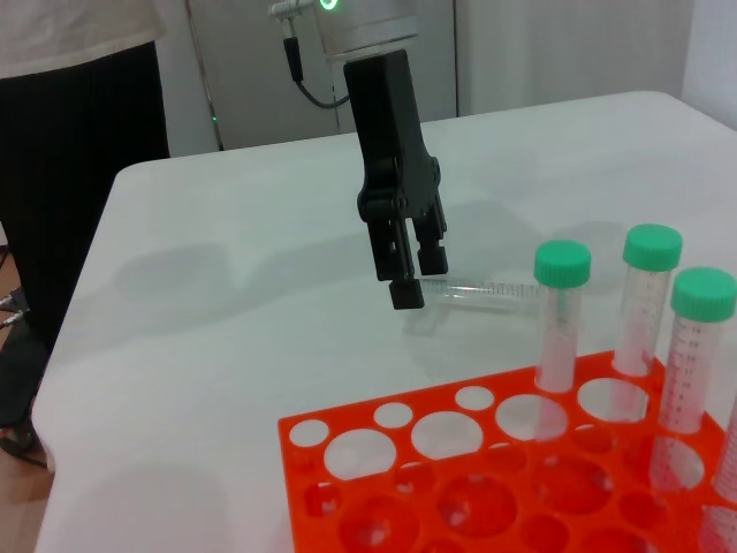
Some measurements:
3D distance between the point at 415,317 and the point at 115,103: 33.3 inches.
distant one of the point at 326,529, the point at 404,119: The point at 404,119.
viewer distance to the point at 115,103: 44.1 inches.
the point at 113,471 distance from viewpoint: 14.4 inches.
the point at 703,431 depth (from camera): 10.8 inches.
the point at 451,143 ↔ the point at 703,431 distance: 19.4 inches.
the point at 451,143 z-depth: 28.4 inches.
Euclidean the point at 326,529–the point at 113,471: 6.5 inches.
